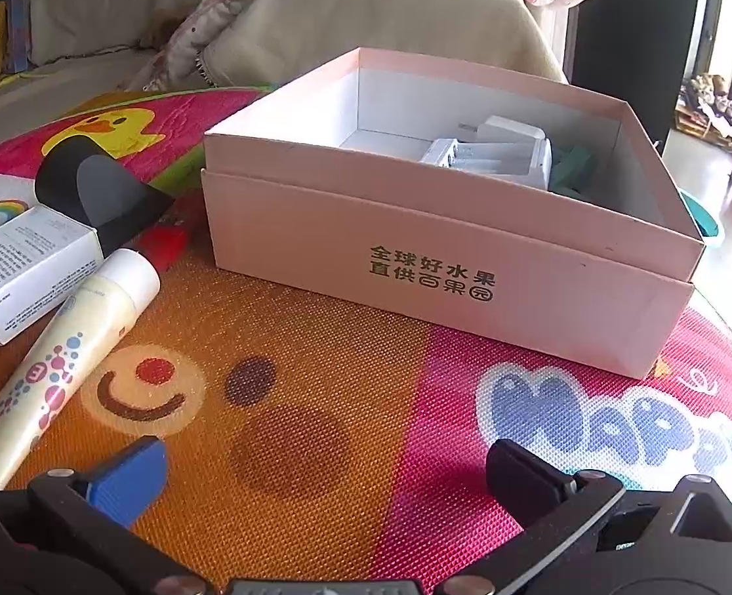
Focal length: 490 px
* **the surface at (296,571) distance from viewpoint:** 12.2 cm
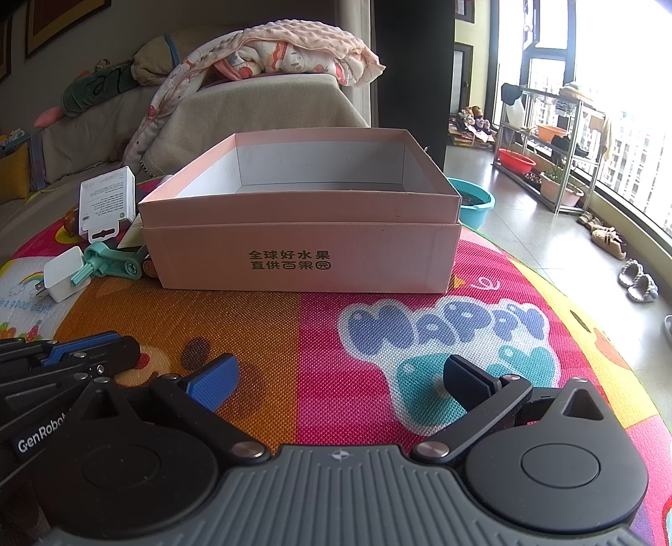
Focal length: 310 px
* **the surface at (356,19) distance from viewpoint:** 55.5 cm
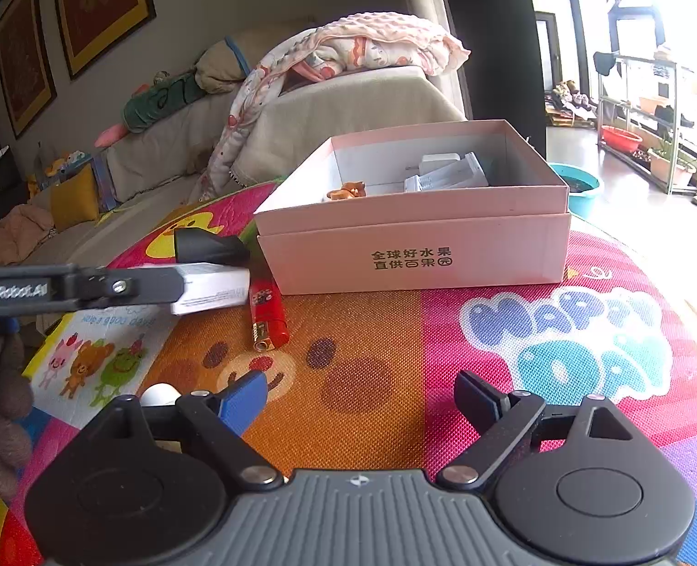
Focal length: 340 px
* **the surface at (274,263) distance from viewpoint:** 23.3 cm
